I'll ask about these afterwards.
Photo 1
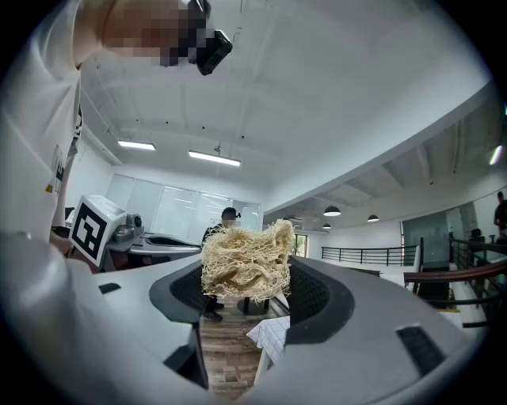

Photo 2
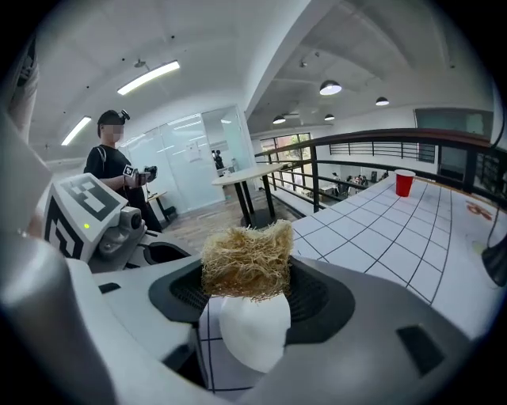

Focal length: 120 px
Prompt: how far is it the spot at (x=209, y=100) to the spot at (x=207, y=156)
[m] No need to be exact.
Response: About 1.5 metres

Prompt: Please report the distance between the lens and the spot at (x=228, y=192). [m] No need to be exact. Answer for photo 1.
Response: About 3.9 metres

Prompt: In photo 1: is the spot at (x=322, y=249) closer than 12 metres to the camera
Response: Yes

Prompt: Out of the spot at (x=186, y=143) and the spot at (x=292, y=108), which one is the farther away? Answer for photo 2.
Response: The spot at (x=292, y=108)

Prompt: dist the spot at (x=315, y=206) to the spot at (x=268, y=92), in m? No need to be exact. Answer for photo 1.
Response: About 6.4 metres

